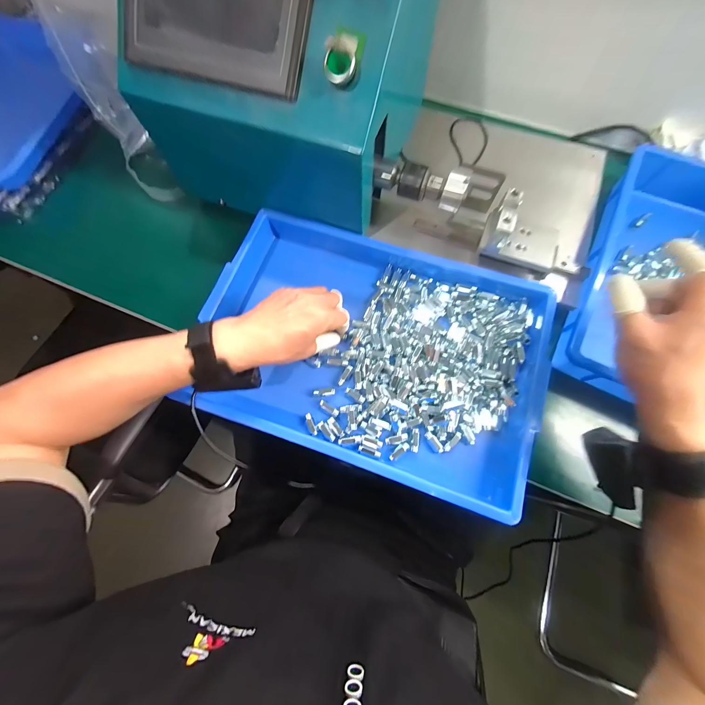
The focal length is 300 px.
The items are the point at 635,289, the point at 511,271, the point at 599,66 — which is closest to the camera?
the point at 635,289

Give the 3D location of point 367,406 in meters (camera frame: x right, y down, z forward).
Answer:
(0.019, 0.070, 0.383)

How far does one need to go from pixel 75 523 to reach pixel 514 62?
98.6 centimetres

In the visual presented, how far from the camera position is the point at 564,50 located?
568 mm

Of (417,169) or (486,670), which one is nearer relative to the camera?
(417,169)

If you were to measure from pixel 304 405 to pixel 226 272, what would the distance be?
20.7 cm

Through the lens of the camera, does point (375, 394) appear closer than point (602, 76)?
Yes

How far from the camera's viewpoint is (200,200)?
0.490 m

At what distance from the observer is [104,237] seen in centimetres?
70.1

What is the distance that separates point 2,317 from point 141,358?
92.6cm

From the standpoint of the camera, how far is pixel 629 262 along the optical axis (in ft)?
1.409

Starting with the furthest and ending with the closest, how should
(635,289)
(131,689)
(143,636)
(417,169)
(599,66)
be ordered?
1. (599,66)
2. (417,169)
3. (635,289)
4. (143,636)
5. (131,689)

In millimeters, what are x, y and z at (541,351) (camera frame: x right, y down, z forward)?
(231, -1, 363)

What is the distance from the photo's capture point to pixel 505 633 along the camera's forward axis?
0.952m

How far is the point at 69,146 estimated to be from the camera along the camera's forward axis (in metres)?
0.520

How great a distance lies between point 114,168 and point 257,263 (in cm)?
45.4

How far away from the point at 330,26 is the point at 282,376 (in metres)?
0.365

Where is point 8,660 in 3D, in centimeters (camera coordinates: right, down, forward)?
(-17.5, 15.7, 15.2)

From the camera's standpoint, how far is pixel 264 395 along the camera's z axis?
1.274 feet

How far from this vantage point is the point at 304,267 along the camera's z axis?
44.9 centimetres

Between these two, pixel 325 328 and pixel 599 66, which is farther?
pixel 599 66

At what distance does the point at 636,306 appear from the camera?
0.869ft

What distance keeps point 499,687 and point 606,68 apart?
1.578 metres
